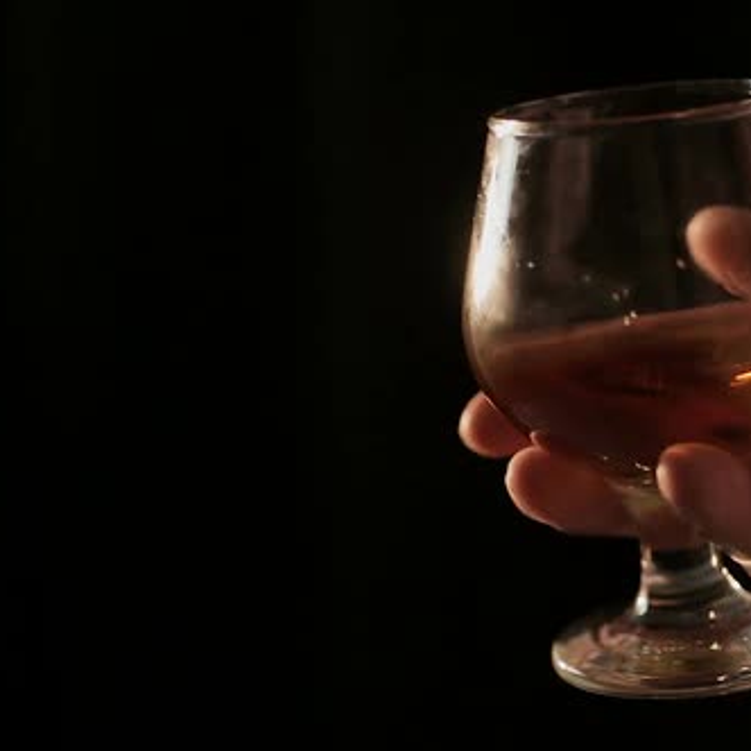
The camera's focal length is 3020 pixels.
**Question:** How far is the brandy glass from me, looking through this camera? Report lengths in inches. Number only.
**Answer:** 22.7

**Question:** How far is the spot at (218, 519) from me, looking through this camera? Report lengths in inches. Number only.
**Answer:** 32.6

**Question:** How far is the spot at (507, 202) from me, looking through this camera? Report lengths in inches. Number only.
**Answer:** 23.0

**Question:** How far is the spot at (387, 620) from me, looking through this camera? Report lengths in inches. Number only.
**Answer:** 33.0

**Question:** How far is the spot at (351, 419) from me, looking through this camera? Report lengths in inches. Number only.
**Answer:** 33.0

